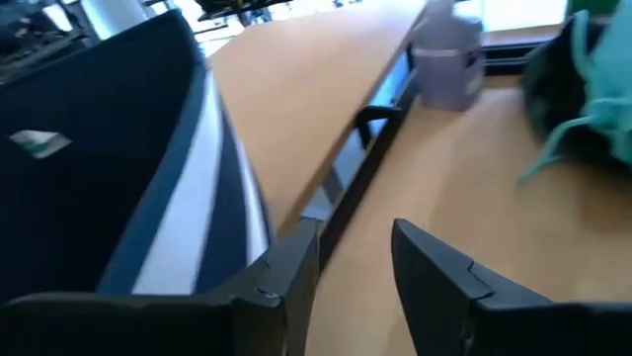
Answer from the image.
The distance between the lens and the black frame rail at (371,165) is 485 millimetres.
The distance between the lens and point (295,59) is 849 millimetres.
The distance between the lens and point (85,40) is 2360 millimetres.
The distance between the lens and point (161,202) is 131 millimetres.
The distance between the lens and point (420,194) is 426 millimetres.
